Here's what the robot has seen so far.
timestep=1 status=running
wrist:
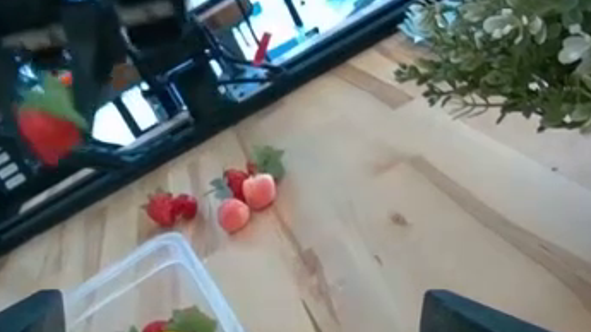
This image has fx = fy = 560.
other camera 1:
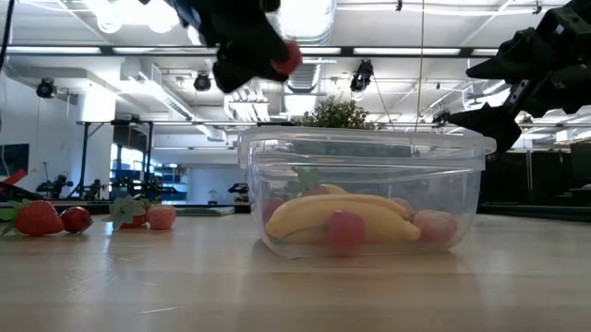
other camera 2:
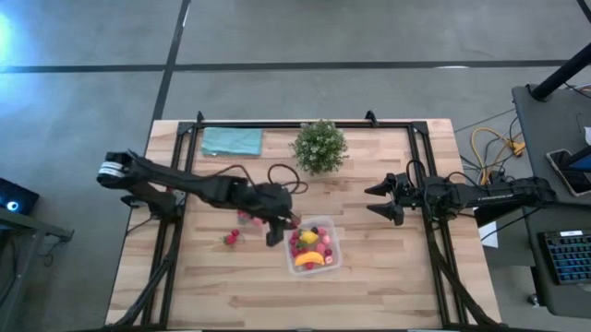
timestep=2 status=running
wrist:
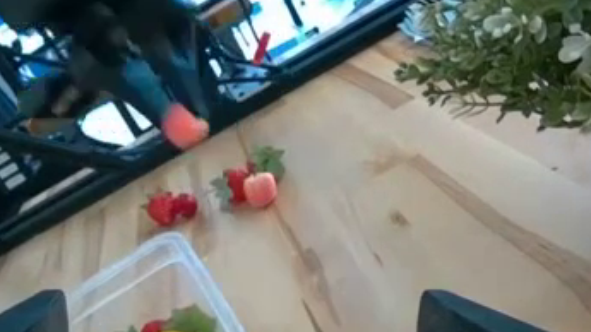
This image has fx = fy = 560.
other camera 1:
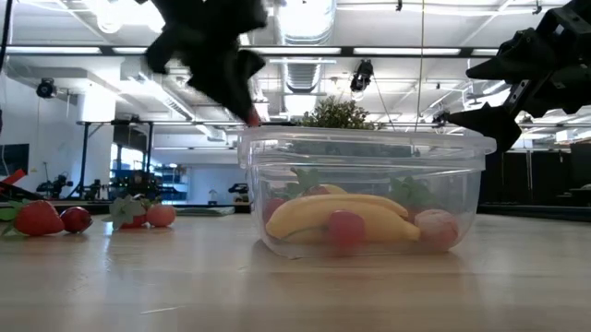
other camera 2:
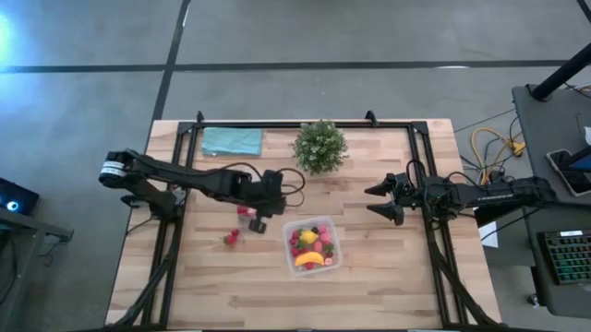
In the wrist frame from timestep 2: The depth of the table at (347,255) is 386mm.
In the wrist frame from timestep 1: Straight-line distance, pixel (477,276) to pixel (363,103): 305mm.
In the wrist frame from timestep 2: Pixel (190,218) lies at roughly 544mm from the camera.
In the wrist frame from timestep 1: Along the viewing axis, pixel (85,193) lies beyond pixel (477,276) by 399mm.
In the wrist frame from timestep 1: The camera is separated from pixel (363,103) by 596mm.
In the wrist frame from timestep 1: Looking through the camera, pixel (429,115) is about 510mm away.
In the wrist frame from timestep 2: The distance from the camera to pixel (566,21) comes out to 212mm.
